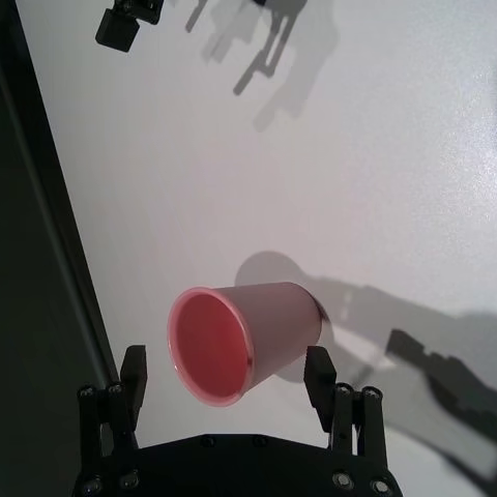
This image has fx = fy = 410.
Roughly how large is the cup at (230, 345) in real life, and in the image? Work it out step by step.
Actual size ≈ 9.4 cm
Opposite edges: (170, 348), (316, 341)
Apparent size = √((316 − 170)² + (348 − 341)²) = 146 px
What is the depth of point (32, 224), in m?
1.03
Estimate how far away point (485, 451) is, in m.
0.20
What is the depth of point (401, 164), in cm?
22.4
